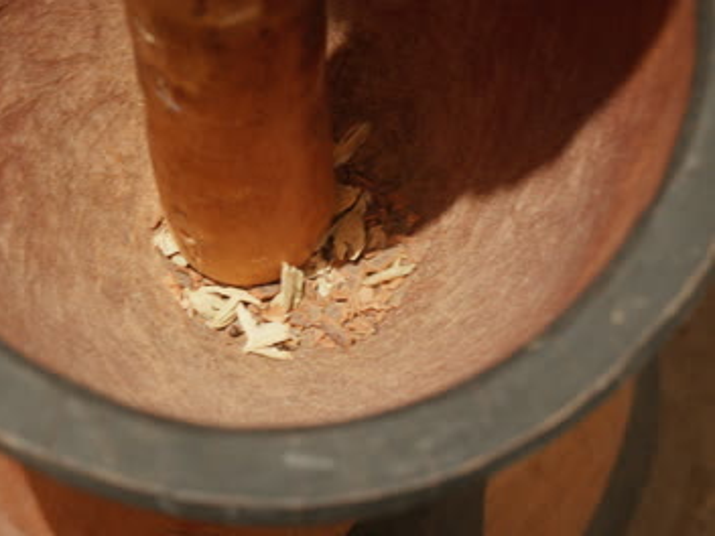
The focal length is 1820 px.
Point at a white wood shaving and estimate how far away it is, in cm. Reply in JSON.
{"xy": [263, 333], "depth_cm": 64.6}
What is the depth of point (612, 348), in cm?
48.3
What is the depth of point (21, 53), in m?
0.627
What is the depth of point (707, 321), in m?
0.767
